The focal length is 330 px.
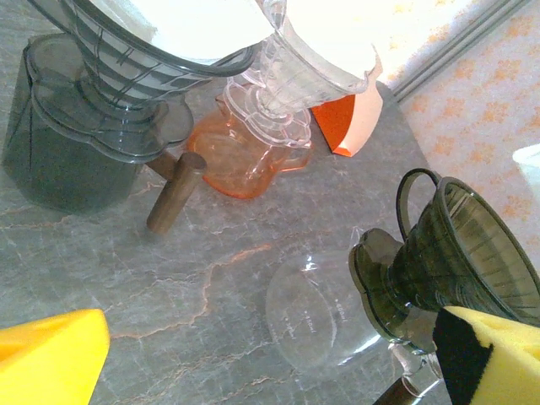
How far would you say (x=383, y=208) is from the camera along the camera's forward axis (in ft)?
1.778

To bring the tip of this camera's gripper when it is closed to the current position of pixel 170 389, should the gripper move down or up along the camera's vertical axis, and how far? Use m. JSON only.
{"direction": "down", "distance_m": 0.096}

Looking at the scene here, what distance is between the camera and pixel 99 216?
0.862 ft

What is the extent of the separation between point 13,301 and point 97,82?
0.477ft

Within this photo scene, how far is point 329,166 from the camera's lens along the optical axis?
50.7 cm

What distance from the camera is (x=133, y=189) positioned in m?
0.292

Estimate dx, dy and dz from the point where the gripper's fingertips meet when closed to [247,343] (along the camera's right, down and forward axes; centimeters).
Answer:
(-1.7, 8.6, 19.0)

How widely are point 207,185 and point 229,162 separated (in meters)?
0.039

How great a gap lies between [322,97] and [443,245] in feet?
0.462

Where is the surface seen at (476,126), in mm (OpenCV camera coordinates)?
(489, -179, 763)

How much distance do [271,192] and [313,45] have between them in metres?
0.202

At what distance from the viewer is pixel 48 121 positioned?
0.171 m

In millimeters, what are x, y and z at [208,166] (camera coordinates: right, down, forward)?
(-56, -36, 326)

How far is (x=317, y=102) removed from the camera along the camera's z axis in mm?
271

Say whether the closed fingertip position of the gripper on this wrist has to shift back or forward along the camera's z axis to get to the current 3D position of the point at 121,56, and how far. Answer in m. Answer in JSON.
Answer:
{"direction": "forward", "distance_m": 0.048}

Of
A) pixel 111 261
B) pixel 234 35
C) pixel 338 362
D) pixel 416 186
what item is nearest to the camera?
pixel 234 35

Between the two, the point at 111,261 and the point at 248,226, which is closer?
the point at 111,261

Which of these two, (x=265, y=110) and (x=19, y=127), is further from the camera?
(x=265, y=110)

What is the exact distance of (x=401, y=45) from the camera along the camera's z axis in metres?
0.800

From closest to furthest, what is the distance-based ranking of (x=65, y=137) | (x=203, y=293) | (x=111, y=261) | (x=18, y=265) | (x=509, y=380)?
(x=509, y=380)
(x=65, y=137)
(x=18, y=265)
(x=111, y=261)
(x=203, y=293)

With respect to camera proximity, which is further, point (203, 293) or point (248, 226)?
point (248, 226)

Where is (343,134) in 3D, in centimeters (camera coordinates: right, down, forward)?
(12.0, -10.5, 50.8)

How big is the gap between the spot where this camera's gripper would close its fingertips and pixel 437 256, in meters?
0.137

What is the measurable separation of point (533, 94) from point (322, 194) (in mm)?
567

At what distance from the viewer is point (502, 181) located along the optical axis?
704mm

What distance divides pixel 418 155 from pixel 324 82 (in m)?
0.618

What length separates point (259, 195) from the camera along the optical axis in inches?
14.87
